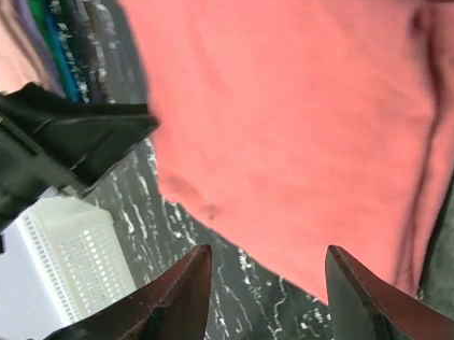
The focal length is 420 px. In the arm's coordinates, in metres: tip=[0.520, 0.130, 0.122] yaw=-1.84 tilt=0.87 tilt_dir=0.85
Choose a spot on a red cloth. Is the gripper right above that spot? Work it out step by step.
Red cloth: pixel (312, 97)
Spot straight below the gripper: (418, 166)
Error right in the picture ≈ -0.061 m
Error up in the picture ≈ 0.025 m
Picture right, in the arm's axes = (cos(yaw), sin(yaw)) = (cos(-1.84), sin(-1.84)) = (-0.266, -0.964)
Picture up, in the arm's axes = (-sin(yaw), cos(yaw)) = (0.964, -0.266)
Move = error right * picture right + error up * picture up = -0.061 * (-0.266, -0.964) + 0.025 * (0.964, -0.266) = (0.040, 0.052) m
Target = tip + move = (0.520, 0.130) + (0.040, 0.052) = (0.560, 0.182) m
Distance to move = sqrt(0.040^2 + 0.052^2) = 0.066 m
Lined up (within 0.02 m)? 0.066 >= 0.02, so no
